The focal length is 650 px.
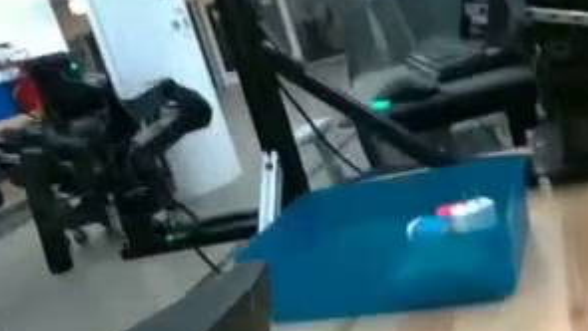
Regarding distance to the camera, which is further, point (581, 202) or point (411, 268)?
point (581, 202)

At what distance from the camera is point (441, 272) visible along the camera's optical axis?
1.683 ft

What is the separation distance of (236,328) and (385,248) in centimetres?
44.7

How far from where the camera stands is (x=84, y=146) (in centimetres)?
86.6

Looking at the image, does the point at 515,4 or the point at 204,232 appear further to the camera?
the point at 204,232

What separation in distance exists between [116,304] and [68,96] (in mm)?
2666

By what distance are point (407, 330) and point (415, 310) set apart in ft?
0.099

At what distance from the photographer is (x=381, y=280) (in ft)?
1.762

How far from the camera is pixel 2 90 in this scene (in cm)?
392.4

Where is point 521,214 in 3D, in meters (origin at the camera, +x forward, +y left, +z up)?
(0.566, -0.207, -0.045)

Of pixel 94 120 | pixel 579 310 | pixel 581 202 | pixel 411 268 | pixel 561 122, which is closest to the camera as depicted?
pixel 579 310

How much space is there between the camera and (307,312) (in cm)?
58.0

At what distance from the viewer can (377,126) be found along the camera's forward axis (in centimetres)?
76.5

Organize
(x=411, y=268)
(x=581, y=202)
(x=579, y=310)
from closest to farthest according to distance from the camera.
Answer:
(x=579, y=310) → (x=411, y=268) → (x=581, y=202)

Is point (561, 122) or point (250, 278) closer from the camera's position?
point (250, 278)

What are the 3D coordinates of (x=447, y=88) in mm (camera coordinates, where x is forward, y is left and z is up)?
(1128, -274, 136)

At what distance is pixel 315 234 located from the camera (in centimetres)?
73.4

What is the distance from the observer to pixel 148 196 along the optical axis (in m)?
0.933

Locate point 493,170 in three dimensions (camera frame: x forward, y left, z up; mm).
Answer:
(644, -205, -5)

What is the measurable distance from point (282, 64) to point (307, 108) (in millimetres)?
132

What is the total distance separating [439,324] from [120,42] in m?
4.338

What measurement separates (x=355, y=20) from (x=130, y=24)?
9.056 feet

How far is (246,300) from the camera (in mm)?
90
